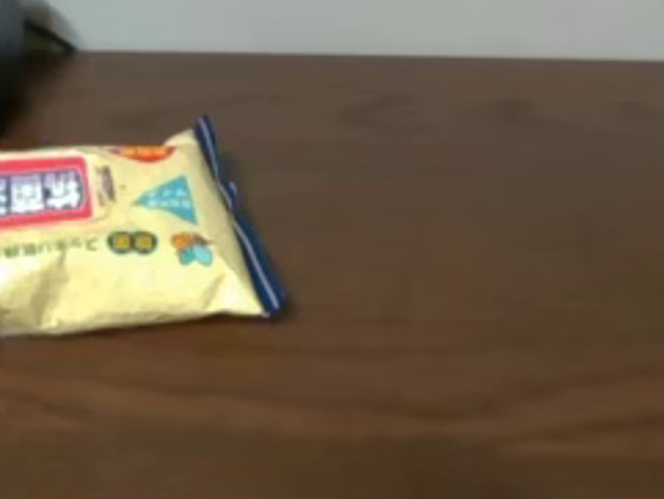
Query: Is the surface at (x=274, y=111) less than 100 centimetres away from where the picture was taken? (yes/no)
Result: Yes.
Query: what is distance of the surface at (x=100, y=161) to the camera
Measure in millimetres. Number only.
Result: 392
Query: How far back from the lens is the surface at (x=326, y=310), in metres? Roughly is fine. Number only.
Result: 0.38
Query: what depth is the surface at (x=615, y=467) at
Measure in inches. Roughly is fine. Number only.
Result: 12
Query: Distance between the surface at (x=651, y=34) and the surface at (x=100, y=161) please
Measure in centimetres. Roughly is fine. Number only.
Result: 37
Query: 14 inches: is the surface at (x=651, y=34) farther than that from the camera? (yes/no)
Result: Yes.
